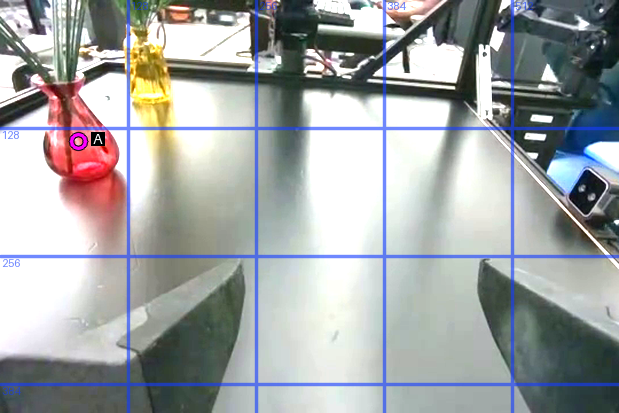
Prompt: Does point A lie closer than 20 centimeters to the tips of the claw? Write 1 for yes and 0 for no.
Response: 0

